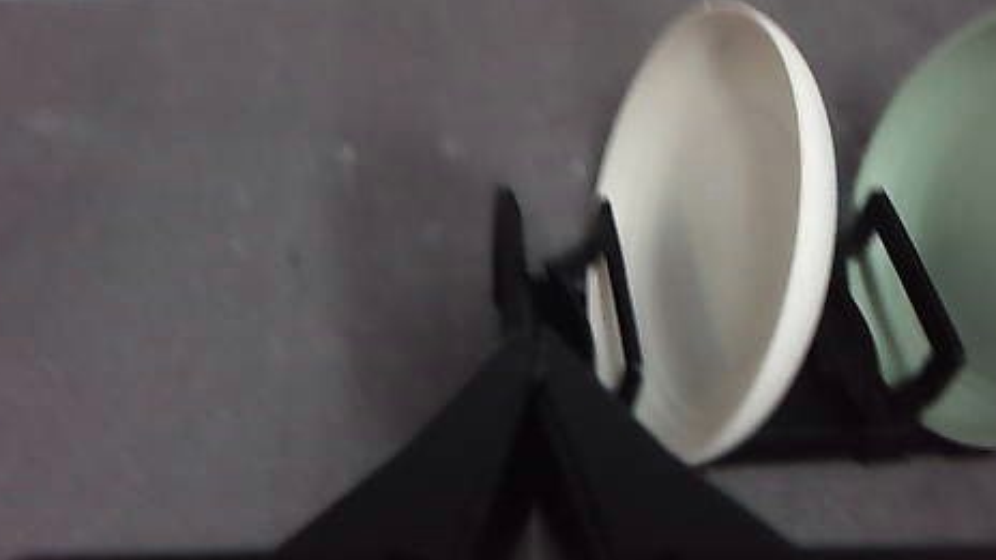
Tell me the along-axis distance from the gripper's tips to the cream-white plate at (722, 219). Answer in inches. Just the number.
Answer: 11.8
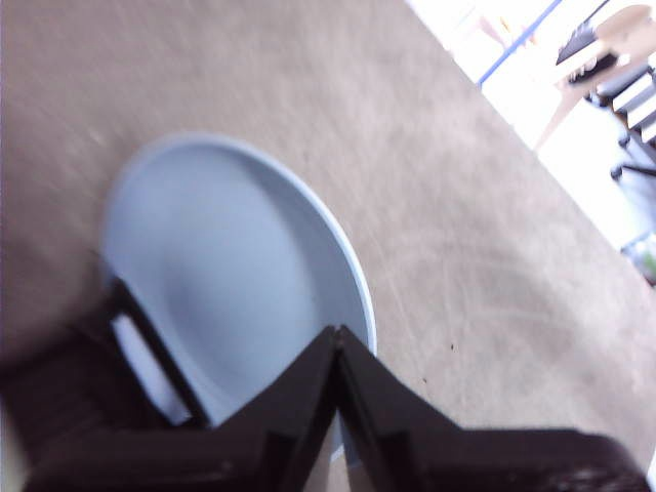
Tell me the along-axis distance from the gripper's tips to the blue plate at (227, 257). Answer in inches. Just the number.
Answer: 6.4
